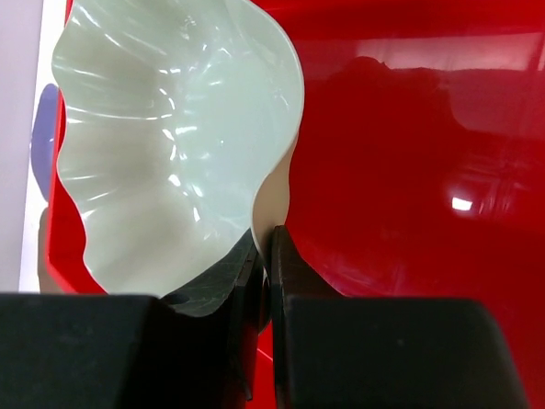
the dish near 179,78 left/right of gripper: Left.
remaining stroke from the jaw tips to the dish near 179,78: 9 centimetres.
